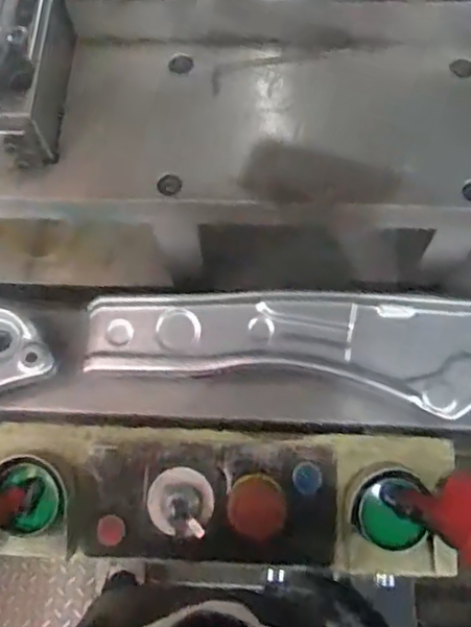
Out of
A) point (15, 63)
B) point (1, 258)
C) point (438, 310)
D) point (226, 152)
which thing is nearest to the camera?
point (15, 63)

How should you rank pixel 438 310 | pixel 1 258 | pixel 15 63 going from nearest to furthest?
pixel 15 63, pixel 438 310, pixel 1 258

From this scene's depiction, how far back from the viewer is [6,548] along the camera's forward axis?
26.77 inches

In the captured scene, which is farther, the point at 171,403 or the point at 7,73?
the point at 171,403

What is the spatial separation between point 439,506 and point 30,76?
525 mm

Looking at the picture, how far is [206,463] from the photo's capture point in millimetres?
679

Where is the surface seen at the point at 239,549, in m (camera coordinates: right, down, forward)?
(0.004, 0.235, 0.654)

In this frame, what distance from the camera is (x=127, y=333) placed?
637 mm

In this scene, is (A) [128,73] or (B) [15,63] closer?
(B) [15,63]

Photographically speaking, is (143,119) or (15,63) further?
(143,119)

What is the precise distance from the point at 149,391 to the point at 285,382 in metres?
0.14

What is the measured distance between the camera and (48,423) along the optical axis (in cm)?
67.6

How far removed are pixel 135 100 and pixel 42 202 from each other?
11.7 cm

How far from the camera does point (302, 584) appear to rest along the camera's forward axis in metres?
0.70

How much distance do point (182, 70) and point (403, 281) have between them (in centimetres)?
33.1

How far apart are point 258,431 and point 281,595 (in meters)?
0.18

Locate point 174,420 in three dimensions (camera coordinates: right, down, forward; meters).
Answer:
(-0.065, 0.114, 0.685)

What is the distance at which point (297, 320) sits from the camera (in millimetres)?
634

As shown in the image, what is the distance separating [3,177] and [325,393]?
15.07 inches

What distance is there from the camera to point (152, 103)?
53.2 centimetres

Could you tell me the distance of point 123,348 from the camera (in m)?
0.64

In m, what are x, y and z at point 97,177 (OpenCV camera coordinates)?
(-0.115, -0.113, 0.522)

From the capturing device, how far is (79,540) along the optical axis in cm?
67.6
